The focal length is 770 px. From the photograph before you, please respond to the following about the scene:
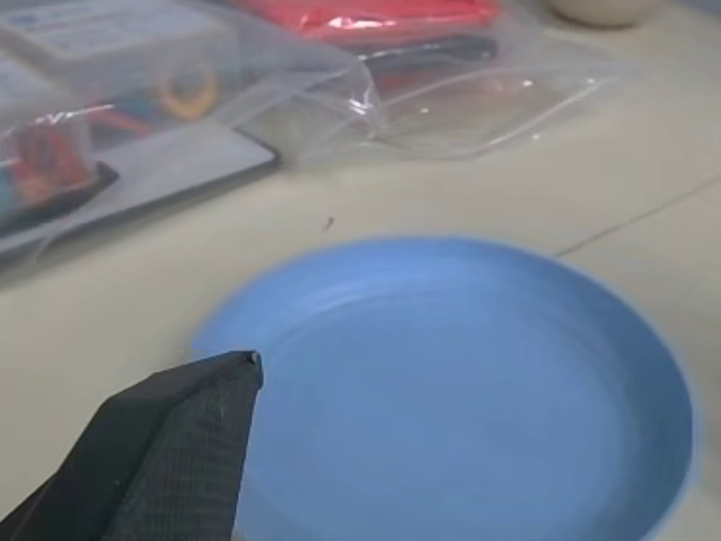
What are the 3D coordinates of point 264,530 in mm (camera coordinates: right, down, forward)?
(-30, 82, 240)

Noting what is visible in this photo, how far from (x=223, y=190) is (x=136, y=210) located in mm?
50

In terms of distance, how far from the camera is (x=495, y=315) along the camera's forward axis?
1.103ft

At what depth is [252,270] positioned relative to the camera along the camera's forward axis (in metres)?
0.37

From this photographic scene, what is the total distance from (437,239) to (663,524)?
16.9 cm

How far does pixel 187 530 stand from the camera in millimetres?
77

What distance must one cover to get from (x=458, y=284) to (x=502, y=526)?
0.420ft

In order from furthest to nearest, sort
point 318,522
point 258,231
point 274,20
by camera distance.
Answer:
1. point 274,20
2. point 258,231
3. point 318,522

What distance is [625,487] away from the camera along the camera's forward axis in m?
0.26

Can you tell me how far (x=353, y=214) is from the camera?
41.7cm

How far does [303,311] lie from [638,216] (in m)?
0.21

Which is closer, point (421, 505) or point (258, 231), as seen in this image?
point (421, 505)

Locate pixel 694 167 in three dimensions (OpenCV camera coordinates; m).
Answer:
(0.213, -0.066, 0.472)

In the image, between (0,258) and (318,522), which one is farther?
(0,258)

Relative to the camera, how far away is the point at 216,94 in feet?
1.49

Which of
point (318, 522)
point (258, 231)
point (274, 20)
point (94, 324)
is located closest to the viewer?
point (318, 522)

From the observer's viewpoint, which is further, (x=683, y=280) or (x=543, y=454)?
(x=683, y=280)

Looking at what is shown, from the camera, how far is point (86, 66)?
1.384 ft

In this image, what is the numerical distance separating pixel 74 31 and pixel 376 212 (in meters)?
0.20

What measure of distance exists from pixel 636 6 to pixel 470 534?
0.56 metres

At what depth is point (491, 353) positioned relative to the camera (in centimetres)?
31.7

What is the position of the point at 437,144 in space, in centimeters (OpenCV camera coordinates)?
(4.8, -7.7, 47.2)

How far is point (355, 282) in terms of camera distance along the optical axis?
0.34 meters
